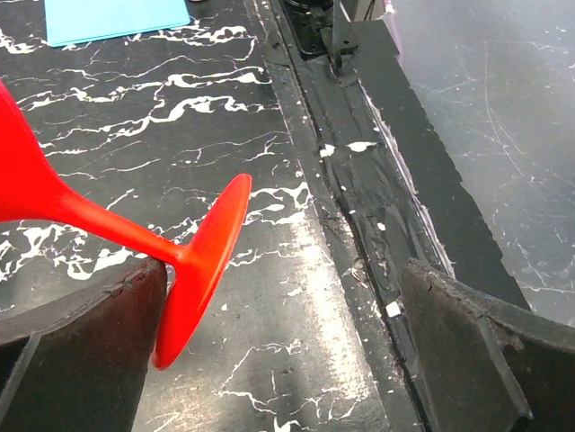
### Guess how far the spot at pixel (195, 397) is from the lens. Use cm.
The depth is 27.7 cm.

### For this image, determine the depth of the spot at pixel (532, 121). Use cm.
It's 41.7 cm away.

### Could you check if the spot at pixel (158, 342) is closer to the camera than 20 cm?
Yes.

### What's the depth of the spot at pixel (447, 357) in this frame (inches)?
Somewhere near 4.2 in.

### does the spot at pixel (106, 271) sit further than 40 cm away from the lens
No.

